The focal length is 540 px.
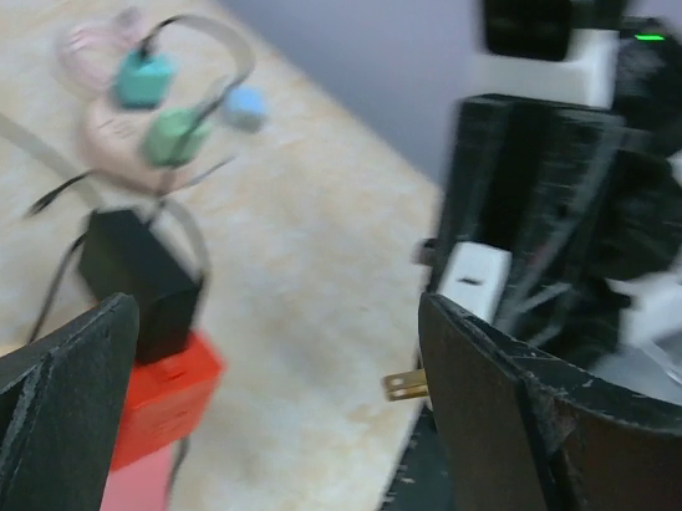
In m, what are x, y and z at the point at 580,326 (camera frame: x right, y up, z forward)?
(0.174, -0.052, 0.419)

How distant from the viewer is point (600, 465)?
0.072m

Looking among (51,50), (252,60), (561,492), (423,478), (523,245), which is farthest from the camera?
(252,60)

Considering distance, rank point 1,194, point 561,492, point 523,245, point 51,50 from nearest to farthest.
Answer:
point 561,492 < point 523,245 < point 1,194 < point 51,50

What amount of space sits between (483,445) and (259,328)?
329 millimetres

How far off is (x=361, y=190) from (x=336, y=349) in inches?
8.93

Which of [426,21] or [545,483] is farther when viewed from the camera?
[426,21]

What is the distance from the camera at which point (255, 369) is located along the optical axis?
0.399 meters

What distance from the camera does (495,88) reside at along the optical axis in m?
0.256

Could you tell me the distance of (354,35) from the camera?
0.734m

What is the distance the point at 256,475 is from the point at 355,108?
524mm

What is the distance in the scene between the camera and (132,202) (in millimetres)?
427

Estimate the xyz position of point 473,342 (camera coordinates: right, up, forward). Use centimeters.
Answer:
(2.6, -1.8, 11.3)

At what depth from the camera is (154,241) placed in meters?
0.258

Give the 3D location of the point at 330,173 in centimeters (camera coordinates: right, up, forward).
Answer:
(-1.4, 9.3, 60.8)

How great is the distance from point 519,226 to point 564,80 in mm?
66

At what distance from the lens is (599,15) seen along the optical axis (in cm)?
22.2

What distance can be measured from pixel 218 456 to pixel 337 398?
11.4 cm

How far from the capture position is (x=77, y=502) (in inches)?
3.96

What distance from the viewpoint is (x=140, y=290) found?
23.5 centimetres

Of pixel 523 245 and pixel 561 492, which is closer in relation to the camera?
pixel 561 492

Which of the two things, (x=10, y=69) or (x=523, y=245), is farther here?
(x=10, y=69)

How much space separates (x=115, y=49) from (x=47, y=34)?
6.6 centimetres
